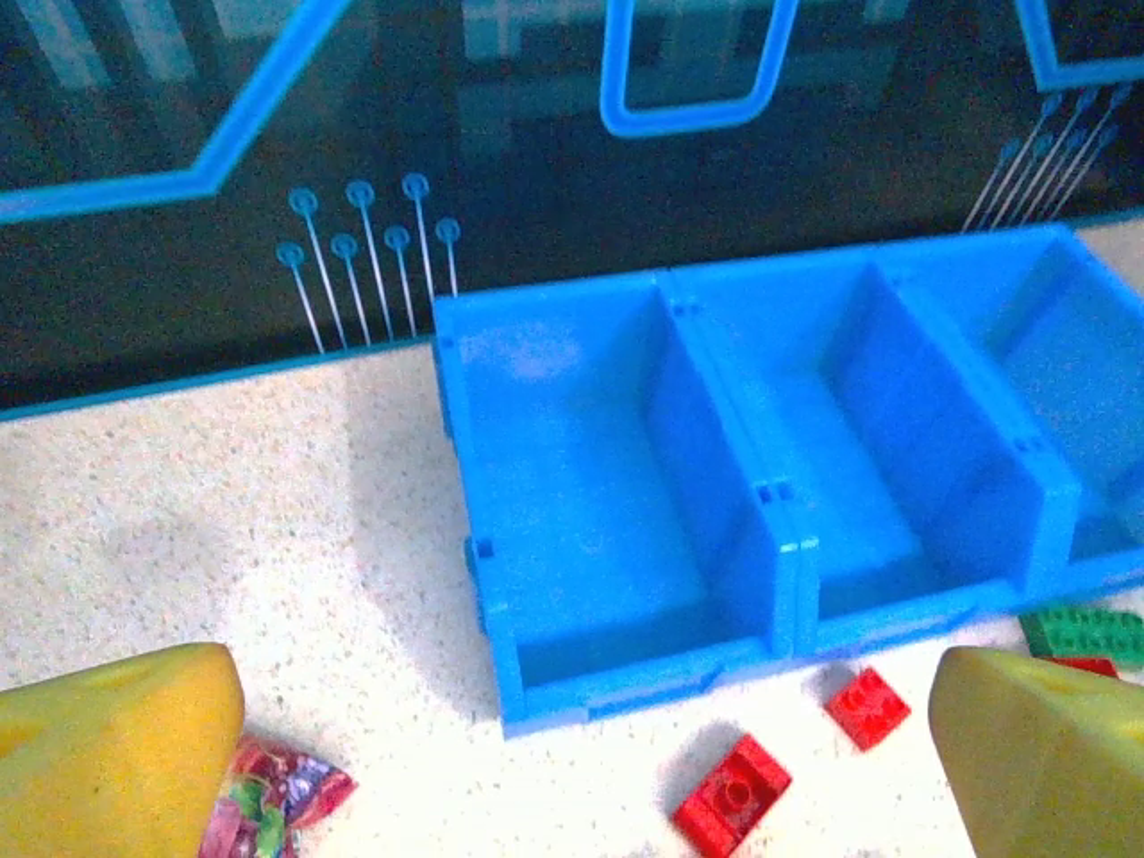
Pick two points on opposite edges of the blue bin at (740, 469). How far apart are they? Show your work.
Physical size ~ 24.8 cm
Edges: (776, 260), (840, 653)
Size in pixels = sqrt((840 - 776)**2 + (653 - 260)**2) = 398 px
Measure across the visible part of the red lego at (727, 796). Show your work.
Physical size ~ 3.2 cm
Edges: (707, 778), (756, 822)
Size in pixels = sqrt((756 - 707)**2 + (822 - 778)**2) = 66 px
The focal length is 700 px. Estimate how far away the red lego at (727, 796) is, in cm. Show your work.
Distance from the camera = focal length * physical size / size in pixels = 700 * 3.2 / 66 = 33.9 cm
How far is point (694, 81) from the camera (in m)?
0.471
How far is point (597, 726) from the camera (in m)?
0.386
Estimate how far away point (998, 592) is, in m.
0.387
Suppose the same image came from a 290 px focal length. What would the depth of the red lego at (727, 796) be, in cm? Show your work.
Distance from the camera = focal length * physical size / size in pixels = 290 * 3.2 / 66 = 14.1 cm
